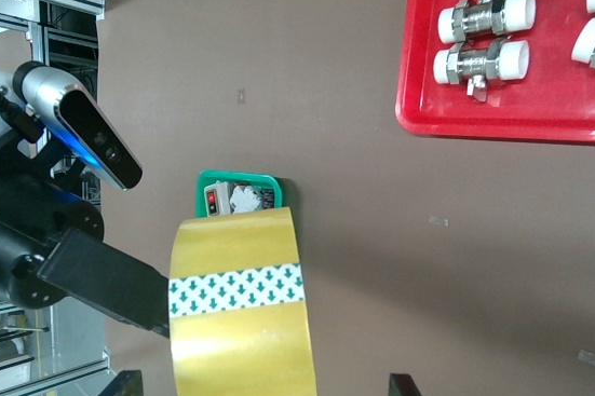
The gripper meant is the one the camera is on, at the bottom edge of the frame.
**Question:** camera to the tape distance pls
A. 0.149 metres
B. 0.304 metres
**Answer:** A.

**Question:** If I wanted my jaws lined up with the tape, how far would I slide sideways, in m?
**Answer:** left by 0.009 metres

**Question:** Looking at this wrist-camera photo, should the end effector go up or down to be pointed right at the tape?
A. up
B. down
**Answer:** A.

